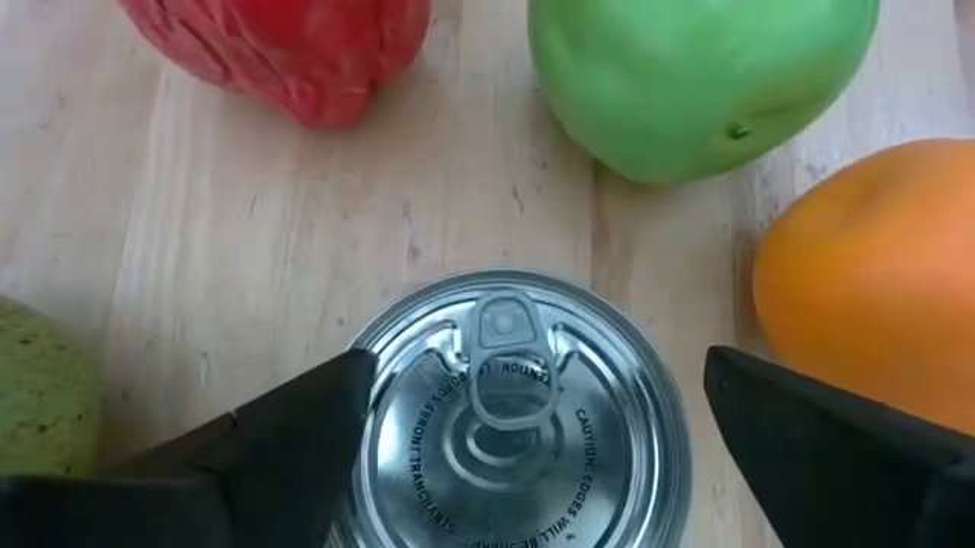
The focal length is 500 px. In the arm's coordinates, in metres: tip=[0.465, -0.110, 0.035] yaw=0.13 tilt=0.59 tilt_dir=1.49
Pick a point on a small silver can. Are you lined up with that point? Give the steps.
Small silver can: pixel (503, 419)
Going straight down, the gripper lands at: (522, 368)
Offset right in the picture ≈ -0.006 m
Offset up in the picture ≈ -0.012 m
Picture right, in the arm's axes = (cos(yaw), sin(yaw)) = (cos(0.13), sin(0.13)) = (0.992, 0.130)
Picture up, in the arm's axes = (-sin(yaw), cos(yaw)) = (-0.130, 0.992)
Move = offset right · picture right + offset up · picture up = -0.006 · (0.992, 0.130) + (-0.012) · (-0.130, 0.992) = (-0.004, -0.013) m
New position = tip + move = (0.465, -0.110) + (-0.004, -0.013) = (0.461, -0.123) m
Length of the move = √((-0.004)² + (-0.013)²) = 0.014 m
Lined up (within 0.02 m)? 0.014 < 0.02, so yes
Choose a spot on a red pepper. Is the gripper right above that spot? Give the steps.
Red pepper: pixel (291, 47)
Going straight down, the gripper lands at: (522, 368)
Offset right in the picture ≈ -0.054 m
Offset up in the picture ≈ 0.062 m
Picture right, in the arm's axes = (cos(yaw), sin(yaw)) = (cos(0.13), sin(0.13)) = (0.992, 0.130)
Picture up, in the arm's axes = (-sin(yaw), cos(yaw)) = (-0.130, 0.992)
Move = offset right · picture right + offset up · picture up = -0.054 · (0.992, 0.130) + 0.062 · (-0.130, 0.992) = (-0.062, 0.054) m
New position = tip + move = (0.465, -0.110) + (-0.062, 0.054) = (0.403, -0.056) m
Length of the move = √((-0.062)² + 0.054²) = 0.082 m
Lined up (within 0.02 m)? 0.082 ≥ 0.02, so no
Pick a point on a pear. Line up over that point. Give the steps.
Pear: pixel (38, 398)
Going straight down, the gripper lands at: (522, 368)
Offset right in the picture ≈ -0.098 m
Offset up in the picture ≈ -0.007 m
Picture right, in the arm's axes = (cos(yaw), sin(yaw)) = (cos(0.13), sin(0.13)) = (0.992, 0.130)
Picture up, in the arm's axes = (-sin(yaw), cos(yaw)) = (-0.130, 0.992)
Move = offset right · picture right + offset up · picture up = -0.098 · (0.992, 0.130) + (-0.007) · (-0.130, 0.992) = (-0.096, -0.020) m
New position = tip + move = (0.465, -0.110) + (-0.096, -0.020) = (0.369, -0.130) m
Length of the move = √((-0.096)² + (-0.020)²) = 0.098 m
Lined up already (within 0.02 m)? 0.098 ≥ 0.02, so no
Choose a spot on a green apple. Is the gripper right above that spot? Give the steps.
Green apple: pixel (701, 76)
Going straight down, the gripper lands at: (522, 368)
Offset right in the picture ≈ 0.029 m
Offset up in the picture ≈ 0.057 m
Picture right, in the arm's axes = (cos(yaw), sin(yaw)) = (cos(0.13), sin(0.13)) = (0.992, 0.130)
Picture up, in the arm's axes = (-sin(yaw), cos(yaw)) = (-0.130, 0.992)
Move = offset right · picture right + offset up · picture up = 0.029 · (0.992, 0.130) + 0.057 · (-0.130, 0.992) = (0.021, 0.060) m
New position = tip + move = (0.465, -0.110) + (0.021, 0.060) = (0.486, -0.050) m
Length of the move = √(0.021² + 0.060²) = 0.064 m
Lined up (within 0.02 m)? 0.064 ≥ 0.02, so no
